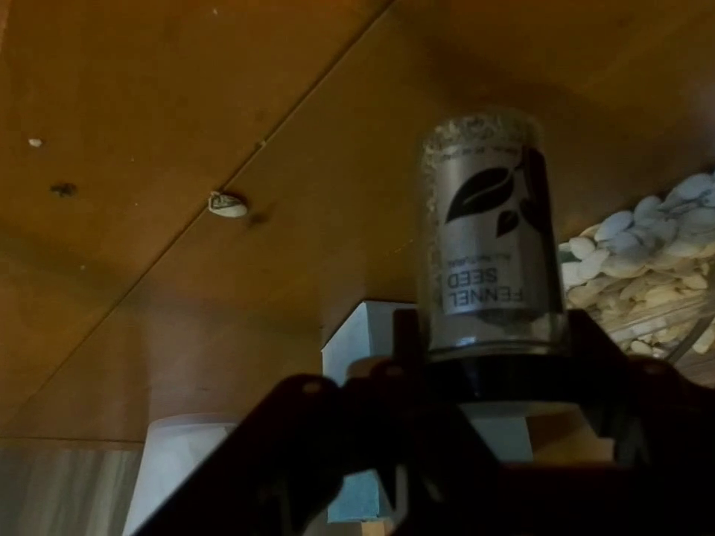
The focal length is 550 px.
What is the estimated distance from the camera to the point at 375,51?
6.62 inches

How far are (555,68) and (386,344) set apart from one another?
0.694ft

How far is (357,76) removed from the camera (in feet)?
0.58

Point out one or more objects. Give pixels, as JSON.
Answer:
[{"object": "glass jar", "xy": [490, 230]}]

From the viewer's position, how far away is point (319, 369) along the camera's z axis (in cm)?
50.9

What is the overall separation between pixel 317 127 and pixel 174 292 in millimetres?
176

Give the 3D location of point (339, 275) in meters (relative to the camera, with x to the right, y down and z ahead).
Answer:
(-0.010, 0.004, 0.320)

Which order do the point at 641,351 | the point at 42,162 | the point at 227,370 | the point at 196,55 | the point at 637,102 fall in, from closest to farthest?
1. the point at 196,55
2. the point at 637,102
3. the point at 42,162
4. the point at 641,351
5. the point at 227,370

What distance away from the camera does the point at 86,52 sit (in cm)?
16.6

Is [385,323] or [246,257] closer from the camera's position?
[246,257]

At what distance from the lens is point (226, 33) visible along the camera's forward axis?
16.1 cm

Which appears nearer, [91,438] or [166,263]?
[166,263]

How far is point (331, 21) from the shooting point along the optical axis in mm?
157

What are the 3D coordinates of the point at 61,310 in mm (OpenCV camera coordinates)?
(-182, 26, 350)

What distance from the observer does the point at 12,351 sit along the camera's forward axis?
0.42 metres

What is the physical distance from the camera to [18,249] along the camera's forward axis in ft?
0.91

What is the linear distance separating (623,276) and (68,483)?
1.15 m

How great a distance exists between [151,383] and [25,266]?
0.26 meters
